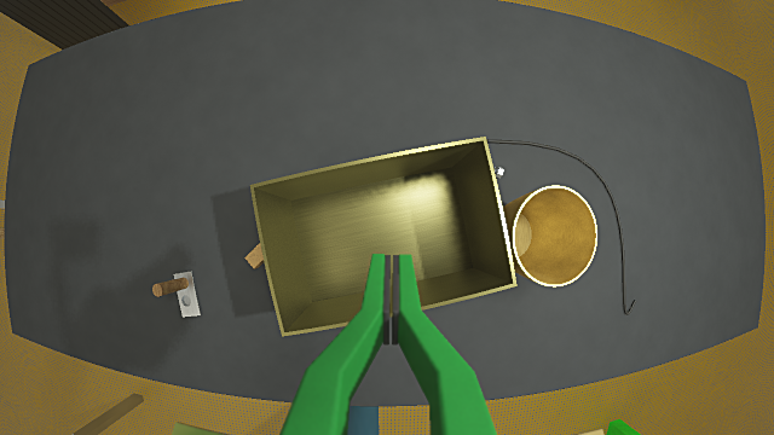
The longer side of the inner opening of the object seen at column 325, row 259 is 21.2 centimetres.
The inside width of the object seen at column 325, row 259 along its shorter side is 13.3 centimetres.
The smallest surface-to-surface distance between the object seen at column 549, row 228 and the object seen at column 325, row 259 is 0.6 centimetres.
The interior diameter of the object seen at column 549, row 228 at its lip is 9.5 centimetres.
